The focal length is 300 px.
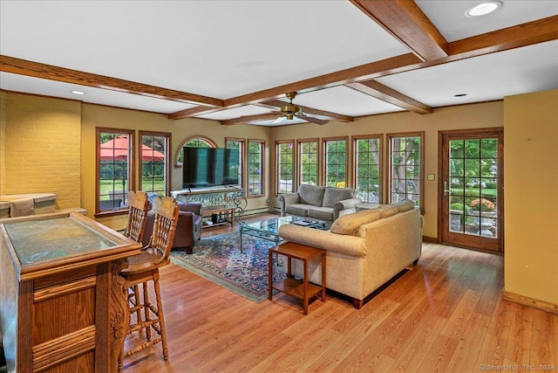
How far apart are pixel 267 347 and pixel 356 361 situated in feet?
2.30

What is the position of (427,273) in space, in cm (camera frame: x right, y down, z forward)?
(202, 118, 402)

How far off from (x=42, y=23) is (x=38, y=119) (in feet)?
9.97

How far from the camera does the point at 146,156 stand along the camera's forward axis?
6.17 meters

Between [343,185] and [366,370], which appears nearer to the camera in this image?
[366,370]

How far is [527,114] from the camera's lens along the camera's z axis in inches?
121

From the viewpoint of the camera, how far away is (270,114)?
6.26 meters

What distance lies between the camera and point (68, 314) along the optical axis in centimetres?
131

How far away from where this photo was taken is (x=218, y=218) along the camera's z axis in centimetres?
691

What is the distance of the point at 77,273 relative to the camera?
1305 millimetres

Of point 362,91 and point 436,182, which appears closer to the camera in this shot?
point 362,91

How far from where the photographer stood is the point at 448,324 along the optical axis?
9.01ft

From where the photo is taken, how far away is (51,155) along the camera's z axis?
4.78 meters

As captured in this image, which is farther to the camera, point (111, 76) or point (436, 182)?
point (436, 182)

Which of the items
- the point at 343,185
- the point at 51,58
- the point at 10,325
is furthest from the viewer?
the point at 343,185

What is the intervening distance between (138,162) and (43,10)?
4.09 meters

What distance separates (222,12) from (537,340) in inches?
143

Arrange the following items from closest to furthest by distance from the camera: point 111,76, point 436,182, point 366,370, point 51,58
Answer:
point 366,370
point 51,58
point 111,76
point 436,182

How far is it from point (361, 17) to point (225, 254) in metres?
3.72

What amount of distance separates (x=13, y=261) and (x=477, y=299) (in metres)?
3.97

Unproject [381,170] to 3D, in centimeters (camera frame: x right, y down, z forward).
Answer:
(221, -34, 638)

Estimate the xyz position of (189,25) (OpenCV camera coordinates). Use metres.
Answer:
(-0.70, -1.26, 2.32)

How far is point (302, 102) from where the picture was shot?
5289 millimetres
